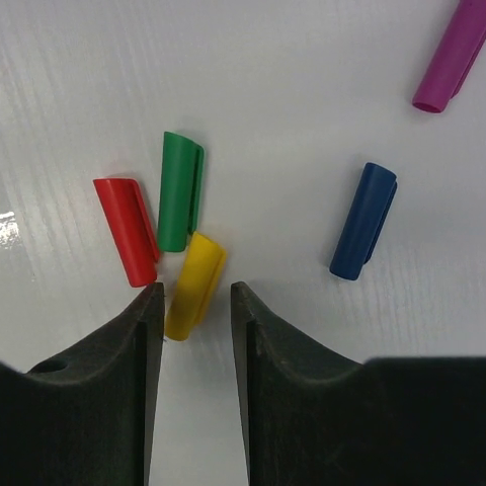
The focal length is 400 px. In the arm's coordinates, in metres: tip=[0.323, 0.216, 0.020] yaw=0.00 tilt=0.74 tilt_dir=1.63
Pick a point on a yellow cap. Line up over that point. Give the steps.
Yellow cap: pixel (200, 272)
Where the gripper would land: (197, 290)
Error right in the picture ≈ 0.002 m
Error up in the picture ≈ 0.007 m
Picture right, in the arm's axes = (cos(yaw), sin(yaw)) = (cos(0.00), sin(0.00)) = (1.000, 0.000)
Picture up, in the arm's axes = (-sin(yaw), cos(yaw)) = (0.000, 1.000)
Move = error right * picture right + error up * picture up = 0.002 * (1.000, 0.000) + 0.007 * (0.000, 1.000) = (0.002, 0.007) m
Target = tip + move = (0.323, 0.216) + (0.002, 0.007) = (0.325, 0.223) m
Distance to move = sqrt(0.002^2 + 0.007^2) = 0.007 m
Lined up to begin with (within 0.02 m)? 0.007 < 0.02, so yes
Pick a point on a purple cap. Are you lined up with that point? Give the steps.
Purple cap: pixel (475, 15)
Where the gripper would land: (197, 290)
Error right in the picture ≈ 0.090 m
Error up in the picture ≈ 0.092 m
Picture right, in the arm's axes = (cos(yaw), sin(yaw)) = (cos(0.00), sin(0.00)) = (1.000, 0.000)
Picture up, in the arm's axes = (-sin(yaw), cos(yaw)) = (0.000, 1.000)
Move = error right * picture right + error up * picture up = 0.090 * (1.000, 0.000) + 0.092 * (0.000, 1.000) = (0.090, 0.092) m
Target = tip + move = (0.323, 0.216) + (0.090, 0.092) = (0.413, 0.308) m
Distance to move = sqrt(0.090^2 + 0.092^2) = 0.129 m
Lined up (within 0.02 m)? 0.129 >= 0.02, so no
